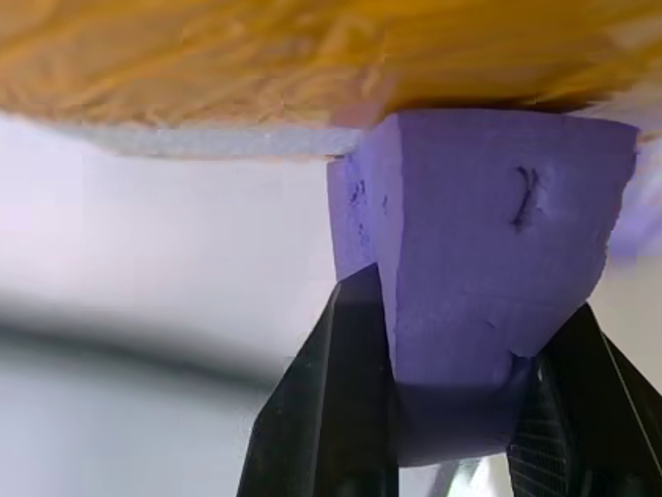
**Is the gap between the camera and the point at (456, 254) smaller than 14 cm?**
Yes

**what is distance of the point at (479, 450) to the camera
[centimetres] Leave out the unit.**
7.7

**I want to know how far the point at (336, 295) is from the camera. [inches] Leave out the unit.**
3.0

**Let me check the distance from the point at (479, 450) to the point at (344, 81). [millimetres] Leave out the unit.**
48

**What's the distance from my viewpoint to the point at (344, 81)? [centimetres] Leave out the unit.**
5.8

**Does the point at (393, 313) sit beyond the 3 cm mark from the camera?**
Yes

